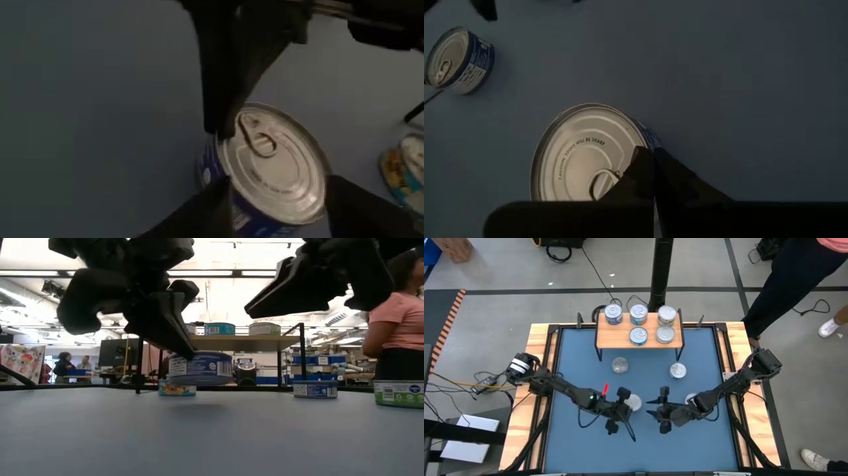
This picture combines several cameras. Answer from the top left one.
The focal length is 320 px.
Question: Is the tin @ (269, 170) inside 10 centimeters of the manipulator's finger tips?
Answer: yes

